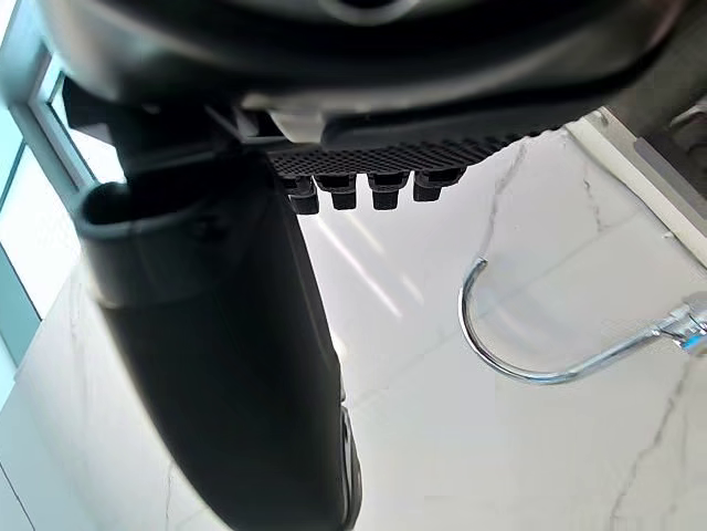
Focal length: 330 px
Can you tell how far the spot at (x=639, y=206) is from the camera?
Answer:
46.1 cm
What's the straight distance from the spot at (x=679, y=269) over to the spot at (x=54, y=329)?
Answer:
138.4 cm
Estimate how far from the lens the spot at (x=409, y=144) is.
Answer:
6.6 cm
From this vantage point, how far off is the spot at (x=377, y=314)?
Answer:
63.9 cm
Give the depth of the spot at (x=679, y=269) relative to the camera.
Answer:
44.8 cm
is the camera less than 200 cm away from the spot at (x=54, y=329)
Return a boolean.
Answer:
true
